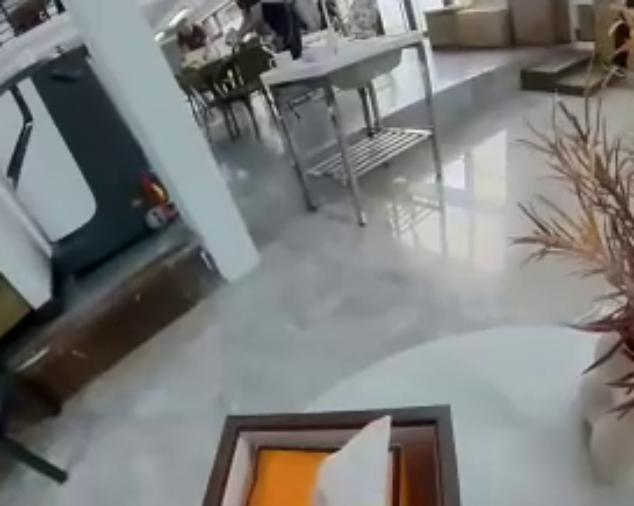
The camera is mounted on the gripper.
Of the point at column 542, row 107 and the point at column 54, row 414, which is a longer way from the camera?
The point at column 542, row 107 is deeper.

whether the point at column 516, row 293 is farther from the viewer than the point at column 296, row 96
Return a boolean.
False

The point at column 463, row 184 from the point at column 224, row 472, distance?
Straight line: 6.6 feet.

